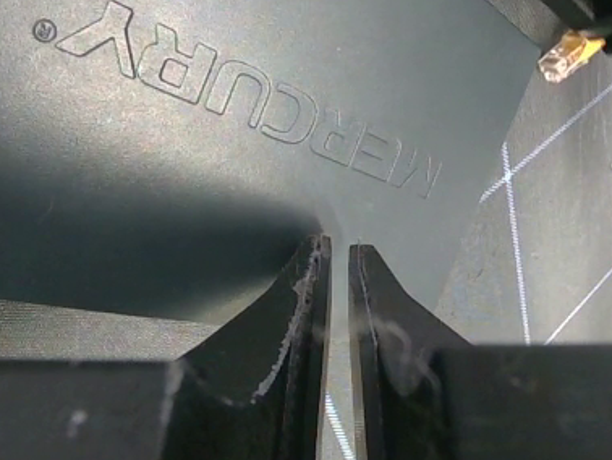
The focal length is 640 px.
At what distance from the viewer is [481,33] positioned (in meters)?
0.164

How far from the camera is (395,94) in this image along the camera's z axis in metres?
0.152

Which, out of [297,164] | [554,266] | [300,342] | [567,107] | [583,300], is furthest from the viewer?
[583,300]

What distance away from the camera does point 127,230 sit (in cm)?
12.2

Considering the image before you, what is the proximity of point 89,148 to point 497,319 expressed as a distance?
0.207 meters

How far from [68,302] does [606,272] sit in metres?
0.290

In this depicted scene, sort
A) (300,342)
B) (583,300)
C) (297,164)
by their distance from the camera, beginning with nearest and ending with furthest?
(300,342), (297,164), (583,300)

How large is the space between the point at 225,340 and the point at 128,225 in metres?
0.043

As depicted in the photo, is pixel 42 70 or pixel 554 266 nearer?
pixel 42 70

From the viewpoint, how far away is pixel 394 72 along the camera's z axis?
0.490 feet

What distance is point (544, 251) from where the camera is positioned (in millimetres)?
278

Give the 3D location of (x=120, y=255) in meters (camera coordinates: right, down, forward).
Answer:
(-0.035, 0.004, 0.123)

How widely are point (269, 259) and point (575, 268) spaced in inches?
8.24

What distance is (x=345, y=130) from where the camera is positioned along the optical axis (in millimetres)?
146

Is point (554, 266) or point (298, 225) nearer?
point (298, 225)

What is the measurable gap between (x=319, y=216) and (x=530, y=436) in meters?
0.120

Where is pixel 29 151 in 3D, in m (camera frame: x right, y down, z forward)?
(-0.045, -0.013, 0.106)

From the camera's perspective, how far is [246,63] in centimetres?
12.4

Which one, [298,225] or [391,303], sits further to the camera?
[298,225]

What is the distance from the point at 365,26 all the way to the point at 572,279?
0.699 feet

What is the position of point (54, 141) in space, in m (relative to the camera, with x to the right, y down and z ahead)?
(-0.042, -0.015, 0.107)

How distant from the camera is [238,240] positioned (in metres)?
0.138

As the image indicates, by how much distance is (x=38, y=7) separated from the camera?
0.321 ft
